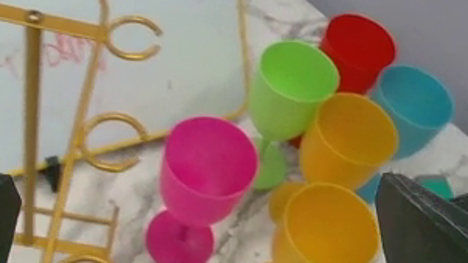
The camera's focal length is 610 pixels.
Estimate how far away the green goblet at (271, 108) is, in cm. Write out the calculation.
Real size ≈ 6.6 cm
Endpoints: (249, 96), (306, 129)
Size in pixels = √((306 − 249)² + (129 − 96)²) = 66 px
Depth = focal length × real size ÷ size in pixels = 610 × 6.6 ÷ 66 = 61.0 cm
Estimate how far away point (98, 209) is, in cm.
65.4
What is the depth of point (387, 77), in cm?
65.4
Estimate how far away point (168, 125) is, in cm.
70.6
